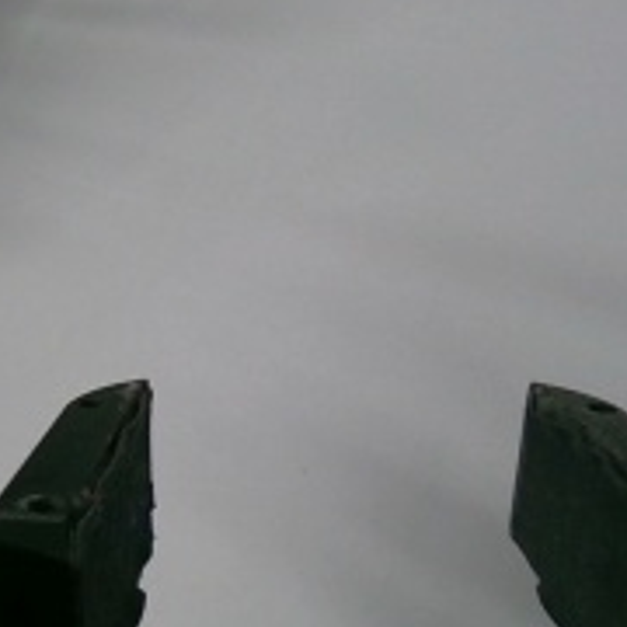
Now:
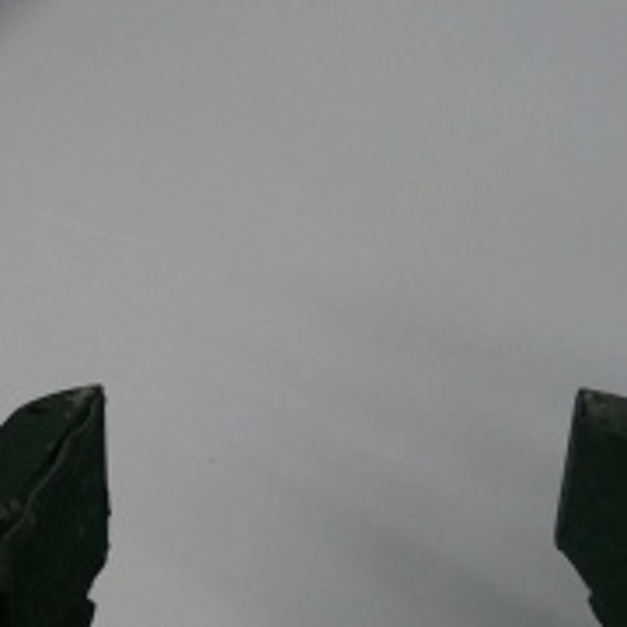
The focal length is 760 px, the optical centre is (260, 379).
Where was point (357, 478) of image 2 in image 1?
[482, 489]
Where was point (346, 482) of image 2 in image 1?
[469, 493]
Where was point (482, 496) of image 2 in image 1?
out of view
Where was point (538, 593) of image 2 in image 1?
out of view
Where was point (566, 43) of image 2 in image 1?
out of view
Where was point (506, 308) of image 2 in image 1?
out of view
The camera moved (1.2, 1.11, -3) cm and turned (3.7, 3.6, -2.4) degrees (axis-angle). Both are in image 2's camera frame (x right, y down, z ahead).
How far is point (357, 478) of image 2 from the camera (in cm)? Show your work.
Match in image 1: (482, 489)
Lens distortion: small
Corrected for the turn = (482, 489) rotated by (-3.7, -3.6, 2.4) degrees = (428, 546)
Shift in x = 428 - 357 = 71 px
Pixels from centre = 428 - 260 = 168 px
Depth = (focal length * move right - pixels from centre * move ahead) / shift = (760 * 1.2 - 168 * (-3)) / 71 = (912 - (-504)) / 71 = 1416 / 71 = 19.9 cm
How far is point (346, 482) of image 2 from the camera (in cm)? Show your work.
Match in image 1: (469, 493)
Lens distortion: small
Corrected for the turn = (469, 493) rotated by (-3.7, -3.6, 2.4) degrees = (415, 549)
Shift in x = 415 - 346 = 69 px
Pixels from centre = 415 - 260 = 155 px
Depth = (focal length * move right - pixels from centre * move ahead) / shift = (760 * 1.2 - 155 * (-3)) / 69 = (912 - (-465)) / 69 = 1377 / 69 = 20.0 cm
